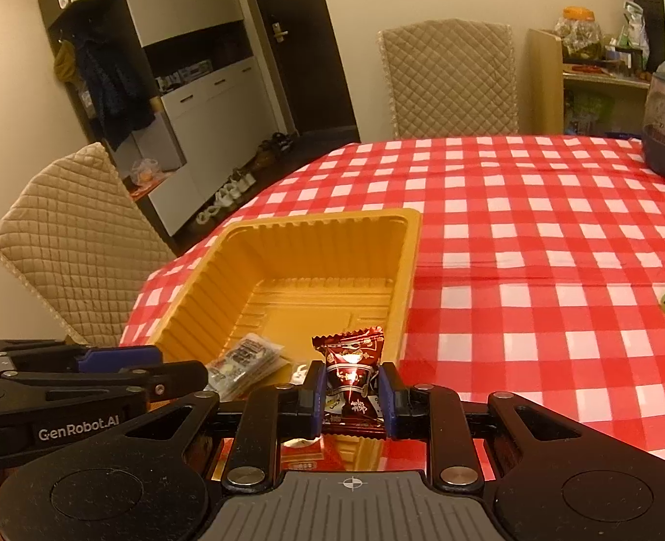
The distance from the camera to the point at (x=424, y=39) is 37.9 inches.
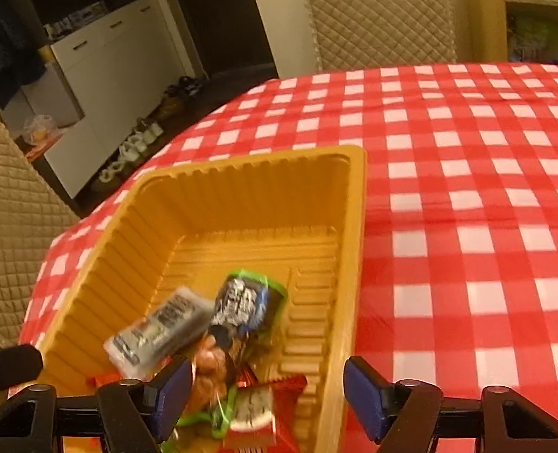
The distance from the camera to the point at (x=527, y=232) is 11.4 inches.
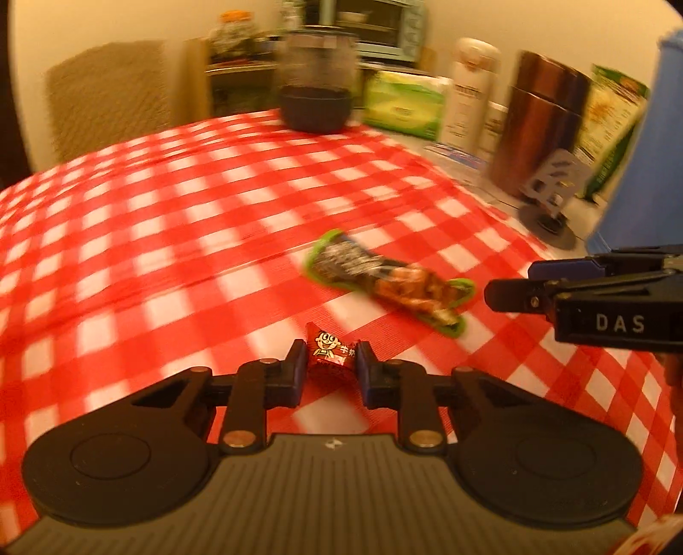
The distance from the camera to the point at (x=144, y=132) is 33.6 inches.
